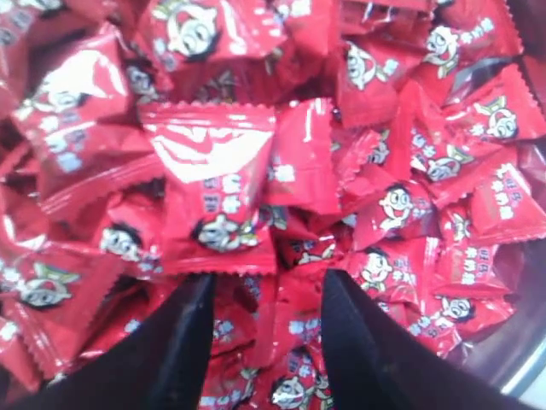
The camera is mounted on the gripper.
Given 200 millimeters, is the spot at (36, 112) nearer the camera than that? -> yes
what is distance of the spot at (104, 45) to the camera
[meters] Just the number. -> 0.099
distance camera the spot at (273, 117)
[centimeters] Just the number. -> 10.0
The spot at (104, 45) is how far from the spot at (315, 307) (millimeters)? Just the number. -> 91
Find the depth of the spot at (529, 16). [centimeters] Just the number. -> 14.4
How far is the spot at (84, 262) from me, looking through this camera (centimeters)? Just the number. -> 10.4
